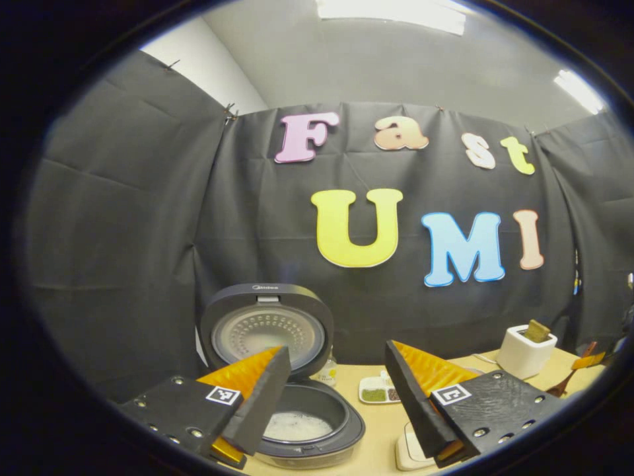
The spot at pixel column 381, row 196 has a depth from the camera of seven hundred seventy-eight millimetres.
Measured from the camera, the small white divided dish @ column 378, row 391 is four hundred fifty-seven millimetres away.
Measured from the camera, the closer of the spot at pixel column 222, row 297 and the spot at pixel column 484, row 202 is the spot at pixel column 222, row 297.
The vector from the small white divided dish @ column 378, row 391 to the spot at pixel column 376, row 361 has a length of two hundred thirty-five millimetres.
